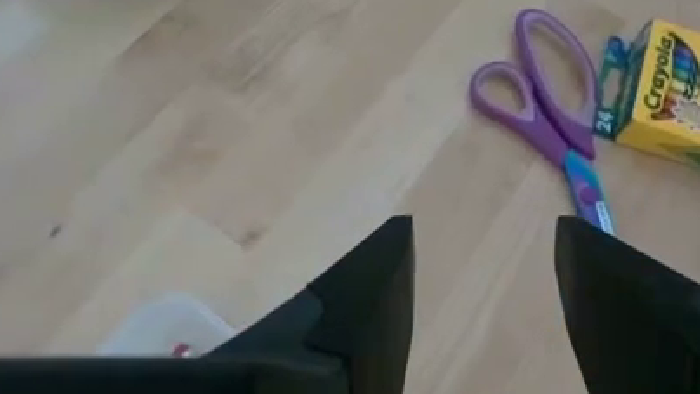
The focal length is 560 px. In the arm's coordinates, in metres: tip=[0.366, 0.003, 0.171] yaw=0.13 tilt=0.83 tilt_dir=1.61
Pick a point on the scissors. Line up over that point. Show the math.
Scissors: at (553, 113)
Spot straight below the gripper: (424, 355)
Offset right in the image ≈ 0.070 m
Offset up in the image ≈ 0.127 m
Image right, in the arm's axes = (cos(yaw), sin(yaw)) = (cos(0.13), sin(0.13)) = (0.992, 0.130)
Image up, in the arm's axes = (-sin(yaw), cos(yaw)) = (-0.130, 0.992)
Move = offset right * image right + offset up * image up = 0.070 * (0.992, 0.130) + 0.127 * (-0.130, 0.992) = (0.053, 0.135) m
New position = tip + move = (0.366, 0.003) + (0.053, 0.135) = (0.419, 0.138) m
Distance to move = sqrt(0.053^2 + 0.135^2) = 0.145 m
Lined up already (within 0.02 m)? 0.145 >= 0.02, so no
